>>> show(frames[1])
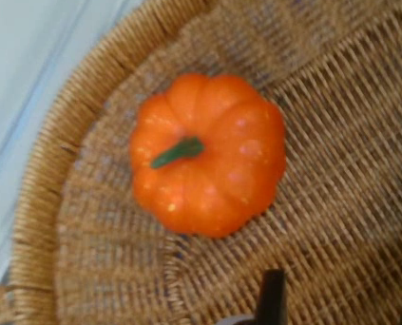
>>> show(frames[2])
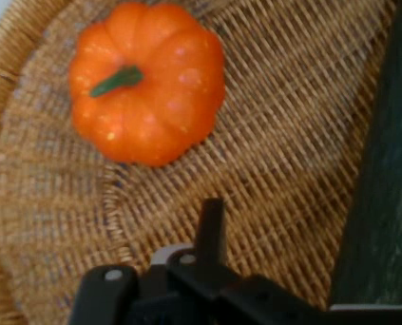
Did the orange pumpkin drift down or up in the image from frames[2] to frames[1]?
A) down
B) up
A

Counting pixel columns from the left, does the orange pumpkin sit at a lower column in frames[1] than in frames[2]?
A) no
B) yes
A

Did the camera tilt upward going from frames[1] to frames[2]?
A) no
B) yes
A

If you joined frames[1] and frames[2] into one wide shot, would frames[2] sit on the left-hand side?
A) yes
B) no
B

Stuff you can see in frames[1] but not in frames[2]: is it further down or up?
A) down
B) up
B

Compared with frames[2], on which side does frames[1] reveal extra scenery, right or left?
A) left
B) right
A

